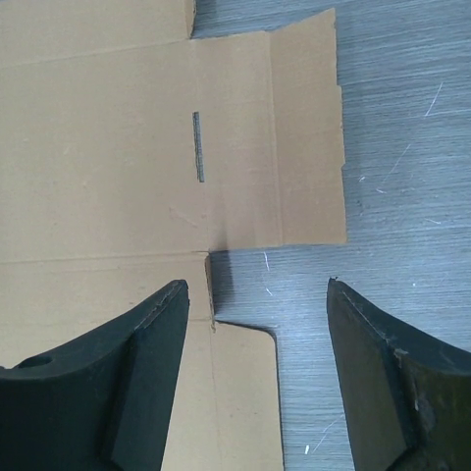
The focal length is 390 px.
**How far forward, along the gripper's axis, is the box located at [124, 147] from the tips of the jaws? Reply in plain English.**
Ignoring sideways offset, the box located at [124, 147] is ahead of the fingertips along the gripper's pointing direction by 19.8 cm.

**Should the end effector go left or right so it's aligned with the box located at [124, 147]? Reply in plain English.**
Aligning the TCP with the box located at [124, 147] requires a shift to the left.

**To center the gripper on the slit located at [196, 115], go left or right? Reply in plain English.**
The side of the gripper that the slit located at [196, 115] is on is the left.

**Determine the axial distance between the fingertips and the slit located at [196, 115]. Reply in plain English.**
To be level with the slit located at [196, 115], the gripper must still advance 21.0 cm.

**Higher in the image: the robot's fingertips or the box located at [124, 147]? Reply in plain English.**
In the image, the box located at [124, 147] appears higher than the robot's fingertips.

